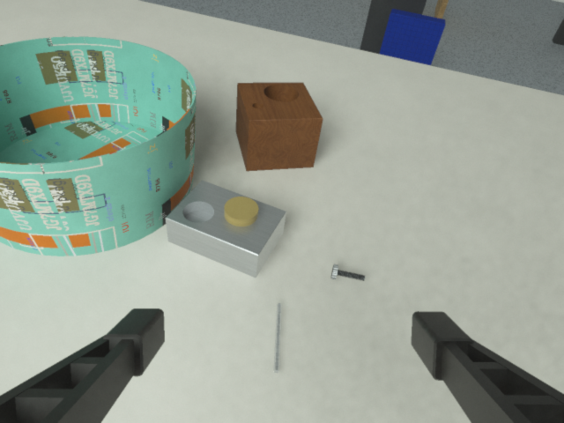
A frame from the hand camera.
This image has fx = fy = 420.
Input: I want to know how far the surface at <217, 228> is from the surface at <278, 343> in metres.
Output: 0.10 m
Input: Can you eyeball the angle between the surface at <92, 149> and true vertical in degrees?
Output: 90 degrees
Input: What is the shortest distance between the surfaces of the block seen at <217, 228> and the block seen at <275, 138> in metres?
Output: 0.06 m
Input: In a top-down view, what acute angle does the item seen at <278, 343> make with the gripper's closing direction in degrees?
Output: 89 degrees
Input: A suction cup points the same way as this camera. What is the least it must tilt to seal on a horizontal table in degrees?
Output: 47 degrees
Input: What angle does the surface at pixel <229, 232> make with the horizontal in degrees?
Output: 0 degrees
